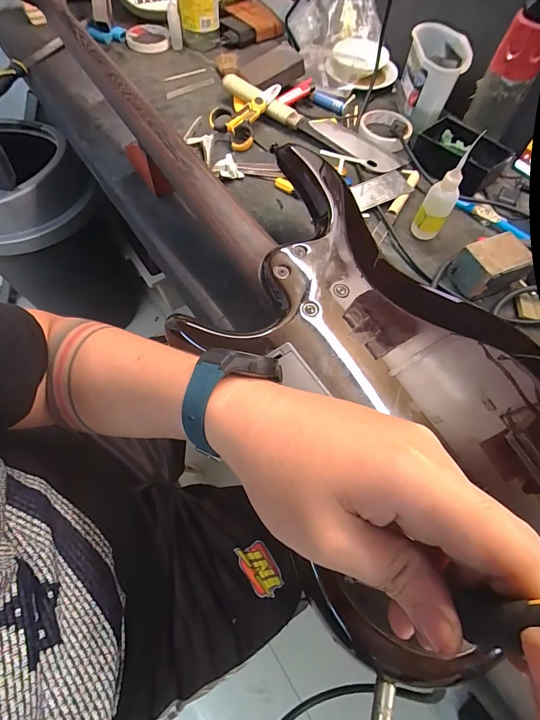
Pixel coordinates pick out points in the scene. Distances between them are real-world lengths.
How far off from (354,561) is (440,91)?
69.3 cm

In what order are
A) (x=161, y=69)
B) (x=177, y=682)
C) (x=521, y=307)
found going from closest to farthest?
1. (x=177, y=682)
2. (x=521, y=307)
3. (x=161, y=69)

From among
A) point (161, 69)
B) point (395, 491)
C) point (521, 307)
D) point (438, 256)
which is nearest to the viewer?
point (395, 491)

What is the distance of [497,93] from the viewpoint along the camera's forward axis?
49.9 cm

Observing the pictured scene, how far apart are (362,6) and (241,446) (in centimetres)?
87.9

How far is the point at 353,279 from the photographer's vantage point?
3.000 ft

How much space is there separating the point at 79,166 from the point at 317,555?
933mm

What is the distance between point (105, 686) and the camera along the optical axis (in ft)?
0.825

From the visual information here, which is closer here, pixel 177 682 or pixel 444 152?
pixel 177 682

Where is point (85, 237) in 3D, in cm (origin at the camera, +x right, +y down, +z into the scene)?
(-54.6, -36.1, 101.0)

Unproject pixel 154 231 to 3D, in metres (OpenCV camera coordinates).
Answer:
(-0.162, -0.182, 0.482)

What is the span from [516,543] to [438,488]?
29mm

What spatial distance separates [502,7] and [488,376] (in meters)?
0.678

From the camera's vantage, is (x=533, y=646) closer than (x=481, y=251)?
Yes

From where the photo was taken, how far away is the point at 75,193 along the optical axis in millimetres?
766

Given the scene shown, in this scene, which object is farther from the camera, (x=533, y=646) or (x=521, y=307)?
(x=521, y=307)

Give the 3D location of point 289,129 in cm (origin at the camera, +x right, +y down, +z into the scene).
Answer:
(3.3, -39.4, 58.5)

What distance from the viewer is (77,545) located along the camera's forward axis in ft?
0.964

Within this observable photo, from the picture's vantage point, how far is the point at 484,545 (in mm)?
121

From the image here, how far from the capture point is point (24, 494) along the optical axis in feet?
0.958

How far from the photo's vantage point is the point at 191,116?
587 mm

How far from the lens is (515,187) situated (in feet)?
1.691

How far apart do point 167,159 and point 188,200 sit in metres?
0.058
